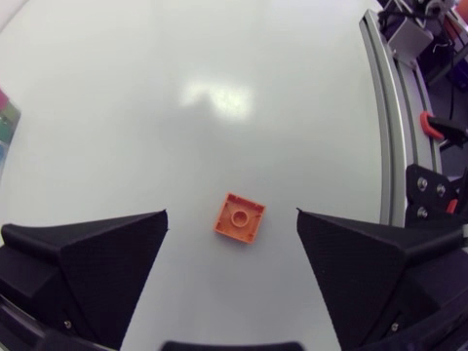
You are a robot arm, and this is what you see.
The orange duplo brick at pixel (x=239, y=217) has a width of 32 mm.
